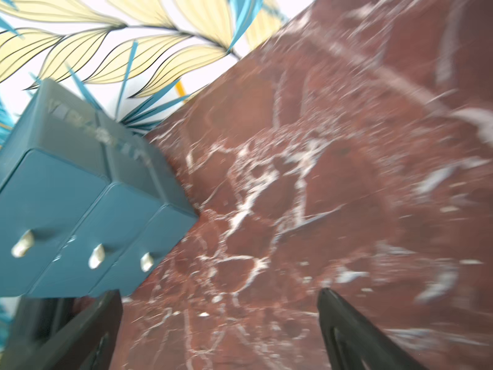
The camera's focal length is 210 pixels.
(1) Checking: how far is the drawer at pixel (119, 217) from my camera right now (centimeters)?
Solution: 25.6 centimeters.
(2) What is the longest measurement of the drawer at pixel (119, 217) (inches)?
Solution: 6.7 inches.
